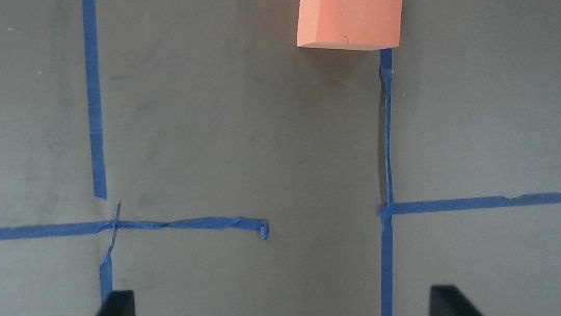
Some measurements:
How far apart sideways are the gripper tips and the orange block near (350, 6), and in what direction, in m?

0.059 m right

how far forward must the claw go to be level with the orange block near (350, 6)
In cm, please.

18.2 cm

